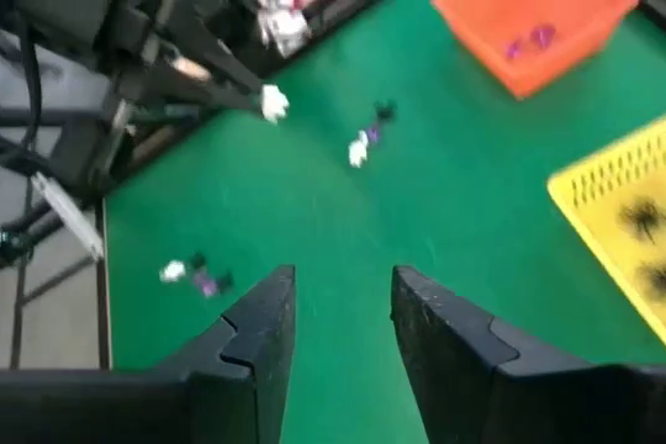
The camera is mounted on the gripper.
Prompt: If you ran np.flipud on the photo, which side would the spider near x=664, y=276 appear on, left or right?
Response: right

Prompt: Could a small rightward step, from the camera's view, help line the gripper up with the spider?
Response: yes

